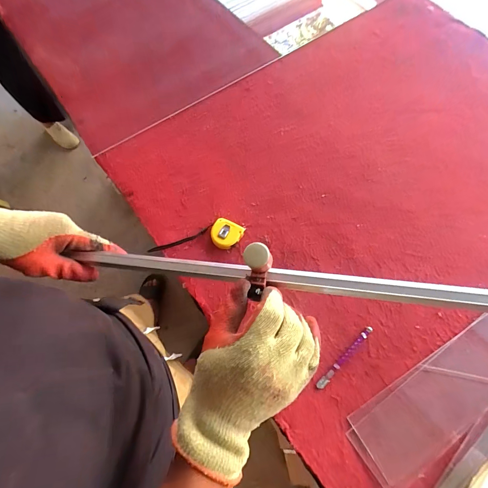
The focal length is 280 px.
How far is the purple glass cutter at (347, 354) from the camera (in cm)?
59.4
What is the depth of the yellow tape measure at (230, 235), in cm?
66.8
